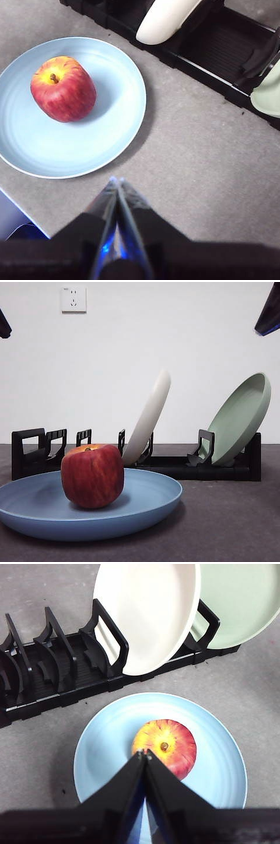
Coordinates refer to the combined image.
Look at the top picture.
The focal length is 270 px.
Side to side, the width of the apple at pixel <63, 89> is about 64 mm.
The distance separating the apple at pixel <63, 89> and the plate at pixel <61, 149> is roughly 79 mm.
